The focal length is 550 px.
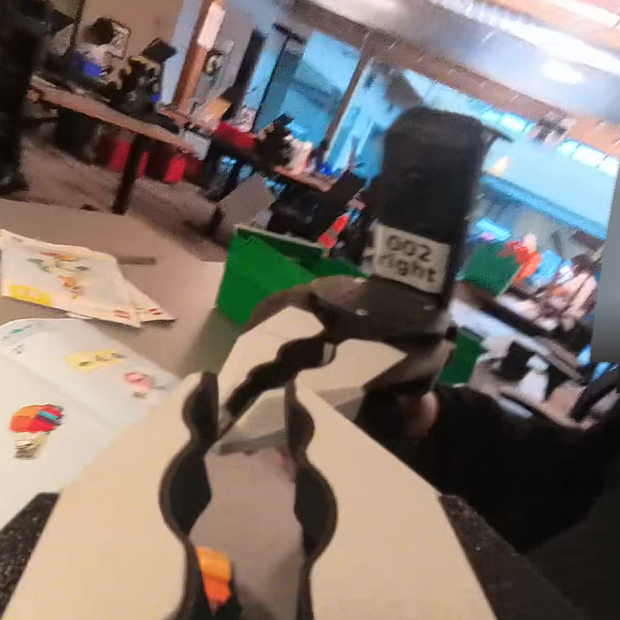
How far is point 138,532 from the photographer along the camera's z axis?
0.078 m

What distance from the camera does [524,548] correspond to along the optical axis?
34.9 centimetres

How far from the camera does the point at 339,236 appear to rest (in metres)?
4.391

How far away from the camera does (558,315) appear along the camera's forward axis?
4707mm

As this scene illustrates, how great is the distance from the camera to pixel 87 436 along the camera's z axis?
0.309 m

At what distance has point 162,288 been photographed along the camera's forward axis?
69.2cm

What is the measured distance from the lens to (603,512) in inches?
11.11

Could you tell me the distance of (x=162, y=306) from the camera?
63.1 cm

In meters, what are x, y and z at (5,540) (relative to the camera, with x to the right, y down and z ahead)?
(-0.047, 0.035, 0.074)

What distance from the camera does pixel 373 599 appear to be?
70 mm
